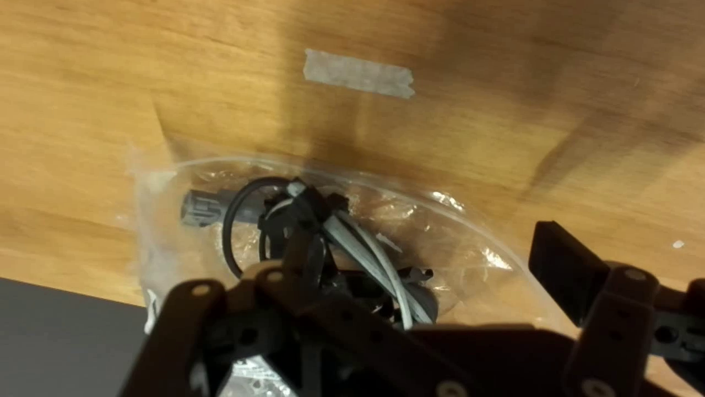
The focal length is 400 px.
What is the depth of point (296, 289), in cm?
10.7
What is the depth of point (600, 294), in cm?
10.0
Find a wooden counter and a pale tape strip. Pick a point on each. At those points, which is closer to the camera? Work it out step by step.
Wooden counter: pixel (83, 111), depth ~ 18.3 cm
Pale tape strip: pixel (358, 73), depth ~ 14.5 cm
Compare the depths: 14.5 < 18.3
Closer to the camera: pale tape strip
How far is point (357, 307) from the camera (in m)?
0.09
